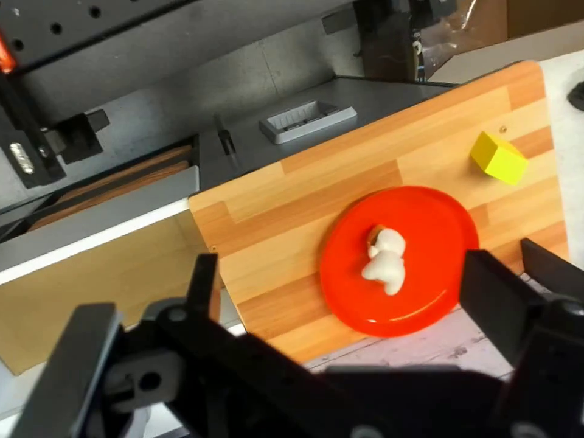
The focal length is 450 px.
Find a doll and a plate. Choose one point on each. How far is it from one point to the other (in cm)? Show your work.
Doll: pixel (386, 262), depth ~ 49.6 cm
Plate: pixel (435, 244), depth ~ 52.4 cm
Gap across the image ~ 6.8 cm
Depth gap = 52.4 - 49.6 = 2.8 cm
Distance = sqrt(gap across the image**2 + depth gap**2) = sqrt(6.8**2 + 2.8**2) = 7.4 cm
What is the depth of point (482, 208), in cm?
52.2
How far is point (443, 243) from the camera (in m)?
0.525
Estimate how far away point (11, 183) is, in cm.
104.5
